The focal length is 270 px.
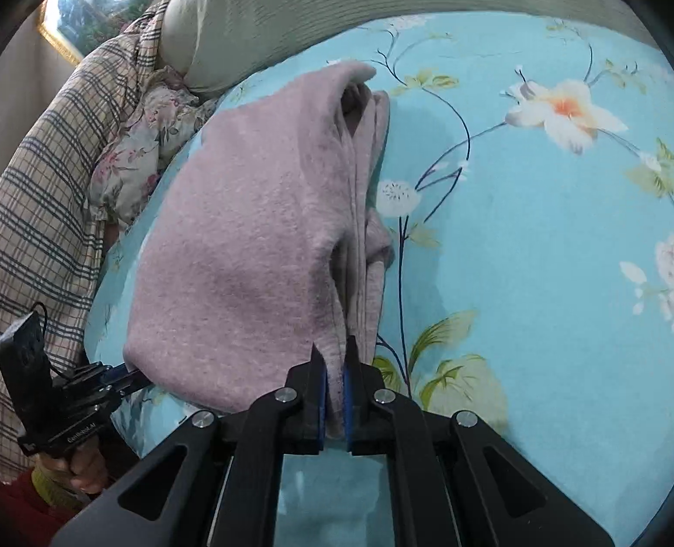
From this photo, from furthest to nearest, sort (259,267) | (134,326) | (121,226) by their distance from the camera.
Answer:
(121,226)
(134,326)
(259,267)

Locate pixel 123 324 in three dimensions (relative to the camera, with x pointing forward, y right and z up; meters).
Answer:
(0.285, -0.302, -0.070)

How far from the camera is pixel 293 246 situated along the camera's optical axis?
14.0cm

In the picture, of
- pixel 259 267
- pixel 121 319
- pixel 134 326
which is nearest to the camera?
pixel 259 267

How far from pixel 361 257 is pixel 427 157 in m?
0.106

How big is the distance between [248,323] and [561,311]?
0.160 m

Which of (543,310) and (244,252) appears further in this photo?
(244,252)

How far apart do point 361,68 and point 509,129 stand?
12.8cm

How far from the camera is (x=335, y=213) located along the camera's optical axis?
5.02 inches

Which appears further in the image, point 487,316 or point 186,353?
point 186,353

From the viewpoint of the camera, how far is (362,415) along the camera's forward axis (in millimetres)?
70

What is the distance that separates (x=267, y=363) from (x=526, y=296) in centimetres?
13.3

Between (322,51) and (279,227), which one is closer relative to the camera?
(279,227)

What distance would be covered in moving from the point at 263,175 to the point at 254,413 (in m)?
0.152

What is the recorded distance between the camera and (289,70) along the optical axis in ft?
1.238

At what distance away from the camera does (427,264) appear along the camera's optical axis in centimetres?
14.0

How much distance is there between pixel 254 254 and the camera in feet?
0.479

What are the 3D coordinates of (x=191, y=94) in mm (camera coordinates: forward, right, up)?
(550, -408, 514)

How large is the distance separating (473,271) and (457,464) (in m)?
0.096

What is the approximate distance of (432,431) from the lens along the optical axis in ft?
0.218

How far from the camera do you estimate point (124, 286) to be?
349mm

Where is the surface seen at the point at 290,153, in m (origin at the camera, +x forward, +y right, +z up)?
(0.168, -0.031, 0.082)

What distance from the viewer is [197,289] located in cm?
15.6
